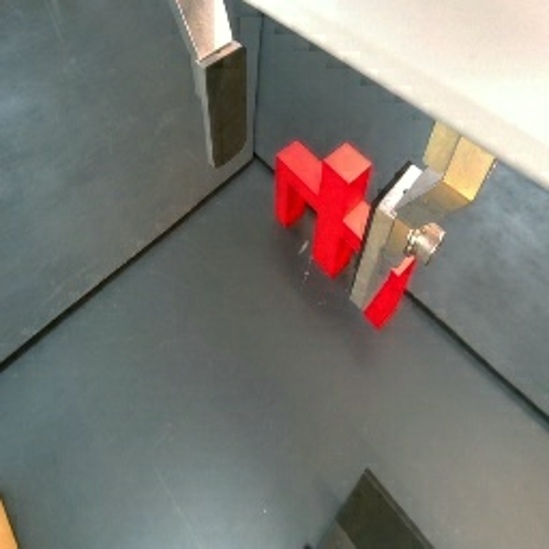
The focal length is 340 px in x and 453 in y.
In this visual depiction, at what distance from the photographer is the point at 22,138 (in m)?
0.31

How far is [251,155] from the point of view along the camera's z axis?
442 millimetres

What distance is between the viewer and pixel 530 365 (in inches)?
11.45

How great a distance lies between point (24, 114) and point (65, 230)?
8.5 cm

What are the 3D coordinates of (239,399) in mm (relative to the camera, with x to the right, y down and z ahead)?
(-26, 82, 300)

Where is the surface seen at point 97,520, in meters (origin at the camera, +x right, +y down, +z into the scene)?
(-0.131, 0.140, 0.255)

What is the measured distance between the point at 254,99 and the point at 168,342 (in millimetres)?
262

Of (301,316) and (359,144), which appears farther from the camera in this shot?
(359,144)

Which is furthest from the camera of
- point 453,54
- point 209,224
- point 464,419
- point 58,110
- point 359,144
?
point 209,224

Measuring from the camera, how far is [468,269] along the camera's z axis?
1.037ft

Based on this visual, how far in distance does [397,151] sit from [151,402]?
12.06 inches

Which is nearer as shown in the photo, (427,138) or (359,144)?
(427,138)

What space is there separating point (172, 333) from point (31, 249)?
14.5 centimetres

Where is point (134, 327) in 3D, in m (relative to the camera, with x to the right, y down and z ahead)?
(-0.133, 0.037, 0.333)

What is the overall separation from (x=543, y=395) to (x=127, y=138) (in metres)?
0.44

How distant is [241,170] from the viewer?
44.1 cm

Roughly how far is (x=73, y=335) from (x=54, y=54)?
204mm

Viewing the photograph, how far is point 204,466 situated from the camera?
0.899ft

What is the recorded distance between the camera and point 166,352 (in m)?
0.32

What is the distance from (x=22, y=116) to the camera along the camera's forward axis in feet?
1.01

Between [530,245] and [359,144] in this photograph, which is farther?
[359,144]

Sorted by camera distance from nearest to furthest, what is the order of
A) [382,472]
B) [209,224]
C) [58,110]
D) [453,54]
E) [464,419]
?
[453,54]
[382,472]
[464,419]
[58,110]
[209,224]

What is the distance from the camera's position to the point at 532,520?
25.7cm
